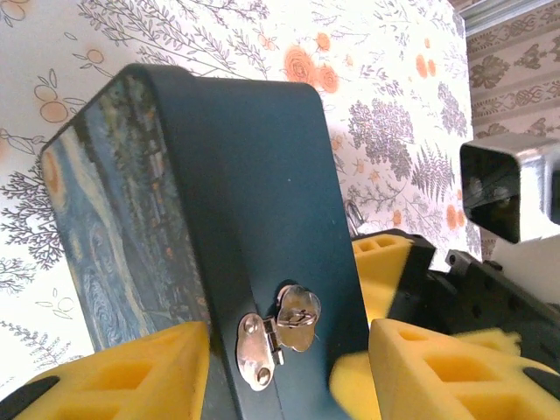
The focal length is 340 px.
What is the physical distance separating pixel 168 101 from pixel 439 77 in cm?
58.1

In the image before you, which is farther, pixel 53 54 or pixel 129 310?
pixel 53 54

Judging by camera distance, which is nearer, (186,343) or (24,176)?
(186,343)

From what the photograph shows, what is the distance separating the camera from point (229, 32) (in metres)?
0.27

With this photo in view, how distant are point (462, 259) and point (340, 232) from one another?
0.303ft

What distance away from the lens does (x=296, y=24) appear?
1.051 ft

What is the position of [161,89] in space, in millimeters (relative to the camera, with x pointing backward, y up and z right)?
(-89, 32, -32)

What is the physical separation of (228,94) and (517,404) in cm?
10.1

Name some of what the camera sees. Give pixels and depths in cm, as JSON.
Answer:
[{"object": "silver hasp", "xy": [278, 336], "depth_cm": 10.8}, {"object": "tin", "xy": [254, 176], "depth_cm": 10.9}]

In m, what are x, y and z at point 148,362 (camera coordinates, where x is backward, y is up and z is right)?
(-0.070, -0.031, -0.028)

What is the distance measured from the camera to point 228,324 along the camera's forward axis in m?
0.10

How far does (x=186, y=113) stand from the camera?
9.4 centimetres

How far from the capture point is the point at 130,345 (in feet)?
0.25

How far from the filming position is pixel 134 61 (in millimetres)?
216

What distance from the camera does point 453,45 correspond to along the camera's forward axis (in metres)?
0.61

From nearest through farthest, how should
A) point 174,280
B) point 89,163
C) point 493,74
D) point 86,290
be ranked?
point 174,280 < point 89,163 < point 86,290 < point 493,74

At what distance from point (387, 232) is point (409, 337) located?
136 millimetres

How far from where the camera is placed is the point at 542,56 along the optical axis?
622 millimetres
